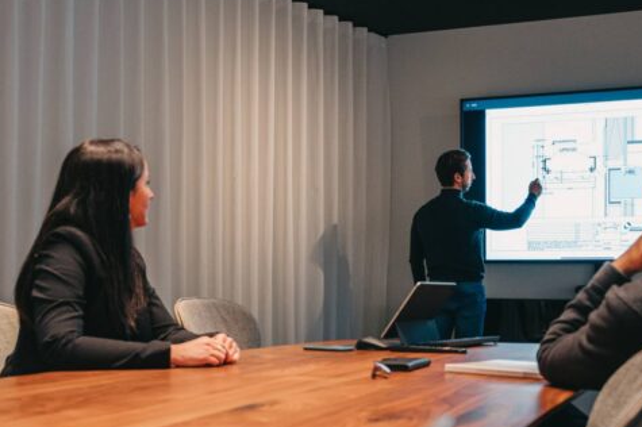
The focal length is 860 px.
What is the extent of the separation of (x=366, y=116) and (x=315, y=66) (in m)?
0.61

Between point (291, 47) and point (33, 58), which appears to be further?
point (291, 47)

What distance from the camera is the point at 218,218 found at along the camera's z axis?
4.64 metres

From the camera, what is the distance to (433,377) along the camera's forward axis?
6.13 ft

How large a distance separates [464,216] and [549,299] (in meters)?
0.97

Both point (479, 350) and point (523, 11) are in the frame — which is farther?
point (523, 11)

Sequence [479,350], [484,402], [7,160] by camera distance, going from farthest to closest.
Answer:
[7,160] > [479,350] > [484,402]

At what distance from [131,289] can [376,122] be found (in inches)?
149

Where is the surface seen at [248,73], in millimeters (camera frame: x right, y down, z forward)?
(-398, -775, 4932)

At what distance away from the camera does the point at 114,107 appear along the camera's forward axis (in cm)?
403

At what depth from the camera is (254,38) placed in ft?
16.4

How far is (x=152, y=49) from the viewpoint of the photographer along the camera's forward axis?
169 inches

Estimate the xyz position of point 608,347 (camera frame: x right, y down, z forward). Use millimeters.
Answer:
(525, 245, 1508)

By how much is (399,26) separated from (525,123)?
1098 mm

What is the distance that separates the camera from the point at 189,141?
4.45 m

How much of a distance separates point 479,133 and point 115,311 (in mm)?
3718

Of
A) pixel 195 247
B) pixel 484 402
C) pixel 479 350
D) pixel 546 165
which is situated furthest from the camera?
pixel 546 165

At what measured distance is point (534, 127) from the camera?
17.8ft

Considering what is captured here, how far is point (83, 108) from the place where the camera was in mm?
3897

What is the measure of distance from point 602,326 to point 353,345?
51.5 inches

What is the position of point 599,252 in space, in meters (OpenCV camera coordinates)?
(1.73, 0.24, 5.19)

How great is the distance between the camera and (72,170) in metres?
2.43

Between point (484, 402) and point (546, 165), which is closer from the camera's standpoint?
point (484, 402)
